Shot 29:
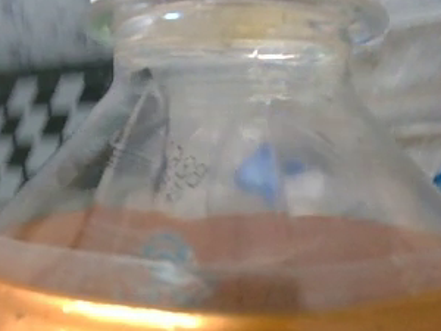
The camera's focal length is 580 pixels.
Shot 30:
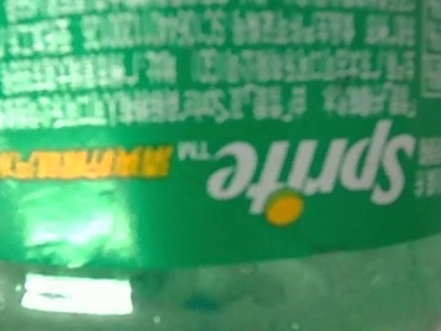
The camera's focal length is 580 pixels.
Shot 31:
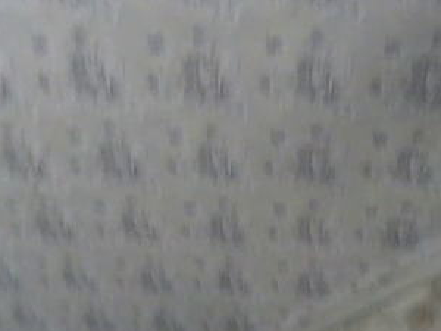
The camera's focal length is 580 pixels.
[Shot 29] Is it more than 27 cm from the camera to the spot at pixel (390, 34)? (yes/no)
Yes.
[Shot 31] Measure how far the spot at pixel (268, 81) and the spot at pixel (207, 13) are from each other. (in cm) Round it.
7 cm.
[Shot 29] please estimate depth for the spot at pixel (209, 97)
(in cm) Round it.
8 cm.
